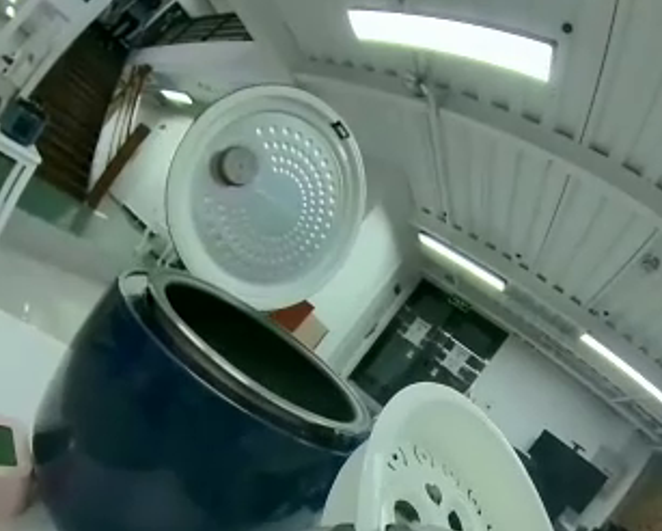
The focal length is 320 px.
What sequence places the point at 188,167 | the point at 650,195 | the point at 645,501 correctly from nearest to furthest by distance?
the point at 188,167 → the point at 650,195 → the point at 645,501

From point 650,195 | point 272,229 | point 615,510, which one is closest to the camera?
point 272,229

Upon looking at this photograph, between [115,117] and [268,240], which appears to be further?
[115,117]

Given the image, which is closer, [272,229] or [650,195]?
[272,229]

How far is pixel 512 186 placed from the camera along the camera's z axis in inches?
105.43

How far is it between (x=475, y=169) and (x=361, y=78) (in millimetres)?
1256

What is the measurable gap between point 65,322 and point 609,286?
14.221 feet

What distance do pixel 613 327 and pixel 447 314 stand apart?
92.61 inches

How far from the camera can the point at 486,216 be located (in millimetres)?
3328

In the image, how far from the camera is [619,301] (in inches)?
96.83

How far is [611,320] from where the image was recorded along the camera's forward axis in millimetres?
2745

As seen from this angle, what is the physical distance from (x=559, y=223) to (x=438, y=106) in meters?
1.40

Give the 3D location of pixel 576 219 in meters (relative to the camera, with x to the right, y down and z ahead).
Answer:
(1.953, -0.493, 2.308)

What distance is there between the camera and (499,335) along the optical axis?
4320 millimetres

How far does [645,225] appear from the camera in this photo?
175.0 centimetres

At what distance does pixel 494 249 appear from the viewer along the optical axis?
3.67m

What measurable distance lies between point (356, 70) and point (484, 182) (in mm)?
1499

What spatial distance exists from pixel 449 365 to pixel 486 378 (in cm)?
60.7

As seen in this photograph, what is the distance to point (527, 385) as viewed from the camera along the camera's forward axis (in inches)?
158.80

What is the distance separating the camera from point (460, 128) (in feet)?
8.61

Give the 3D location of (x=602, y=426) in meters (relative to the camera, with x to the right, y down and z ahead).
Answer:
(3.991, 2.099, 3.391)

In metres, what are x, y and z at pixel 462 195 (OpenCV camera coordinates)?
(1.343, -0.780, 3.348)
